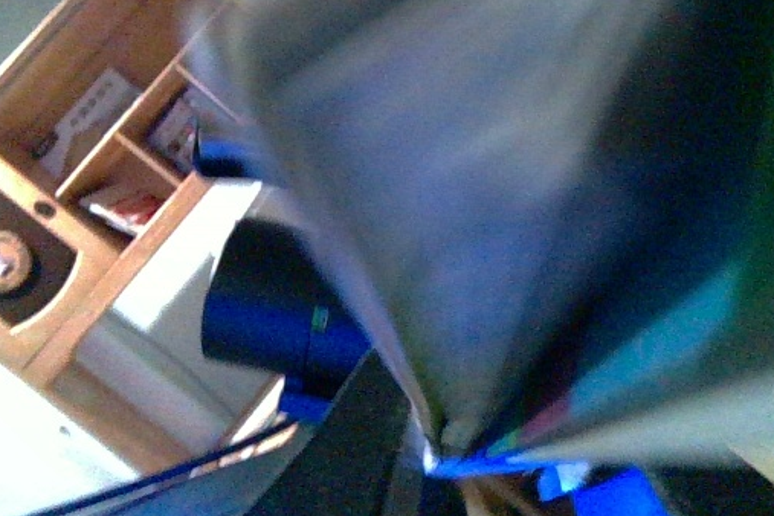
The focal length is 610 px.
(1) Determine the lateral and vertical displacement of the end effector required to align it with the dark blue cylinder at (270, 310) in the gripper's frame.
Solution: Left: 60 mm and down: 67 mm.
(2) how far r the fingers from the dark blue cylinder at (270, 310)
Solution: Roughly 115 mm.
